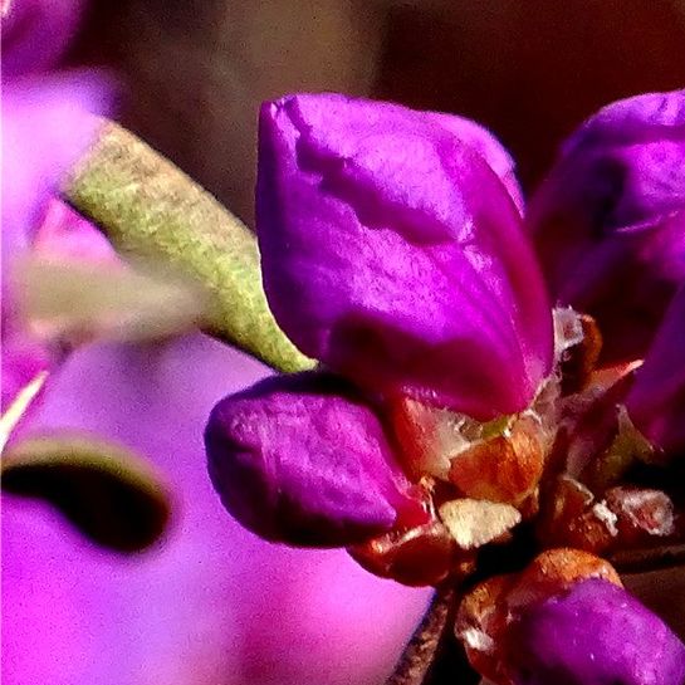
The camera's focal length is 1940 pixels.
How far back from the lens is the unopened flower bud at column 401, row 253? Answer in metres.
0.067m.
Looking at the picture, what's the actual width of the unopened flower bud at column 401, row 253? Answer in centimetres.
0.9cm.
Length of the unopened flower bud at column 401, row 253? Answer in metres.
0.014m.
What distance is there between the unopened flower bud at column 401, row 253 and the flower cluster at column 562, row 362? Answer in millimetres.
9mm.
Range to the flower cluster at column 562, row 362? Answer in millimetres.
73mm.
